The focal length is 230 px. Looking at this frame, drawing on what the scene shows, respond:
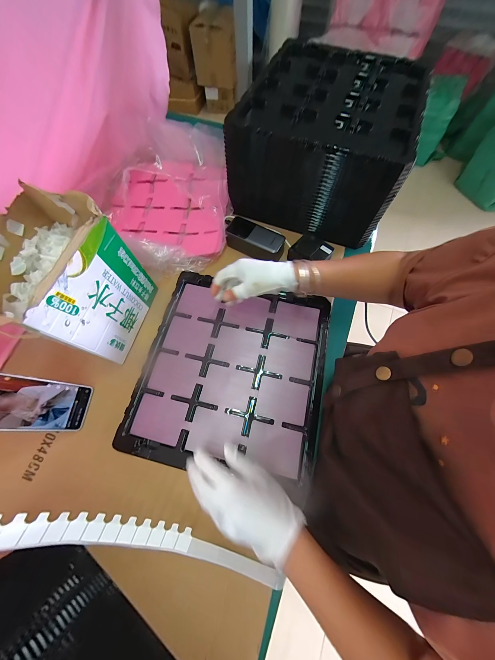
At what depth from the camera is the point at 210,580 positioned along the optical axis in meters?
0.371

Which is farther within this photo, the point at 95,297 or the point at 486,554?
the point at 95,297

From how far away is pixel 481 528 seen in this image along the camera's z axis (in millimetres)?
182

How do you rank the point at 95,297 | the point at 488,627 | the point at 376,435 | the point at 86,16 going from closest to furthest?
the point at 488,627 → the point at 376,435 → the point at 95,297 → the point at 86,16

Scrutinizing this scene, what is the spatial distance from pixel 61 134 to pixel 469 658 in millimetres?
863

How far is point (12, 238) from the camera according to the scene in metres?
0.347

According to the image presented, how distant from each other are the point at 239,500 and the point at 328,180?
0.565m

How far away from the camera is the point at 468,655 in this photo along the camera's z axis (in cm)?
17.1

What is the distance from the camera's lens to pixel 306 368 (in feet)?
1.440

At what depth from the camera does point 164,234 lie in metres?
0.563

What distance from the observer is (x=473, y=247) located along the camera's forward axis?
10.14 inches

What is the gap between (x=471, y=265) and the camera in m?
0.245

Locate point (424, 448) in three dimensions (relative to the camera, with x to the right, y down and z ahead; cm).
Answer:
(17.7, 11.9, 23.2)

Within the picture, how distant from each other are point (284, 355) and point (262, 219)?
37.7 centimetres

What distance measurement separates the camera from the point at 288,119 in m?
0.461

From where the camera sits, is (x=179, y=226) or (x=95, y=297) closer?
(x=95, y=297)

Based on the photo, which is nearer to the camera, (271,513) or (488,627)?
(488,627)

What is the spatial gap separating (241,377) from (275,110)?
0.525m

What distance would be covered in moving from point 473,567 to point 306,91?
28.93 inches

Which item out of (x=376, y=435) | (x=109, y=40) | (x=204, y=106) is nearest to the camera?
(x=376, y=435)

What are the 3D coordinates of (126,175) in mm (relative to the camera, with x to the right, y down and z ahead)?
(-260, -334, 498)

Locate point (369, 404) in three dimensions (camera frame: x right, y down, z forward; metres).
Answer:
(0.147, 0.090, 0.279)

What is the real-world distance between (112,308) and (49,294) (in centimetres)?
11.1
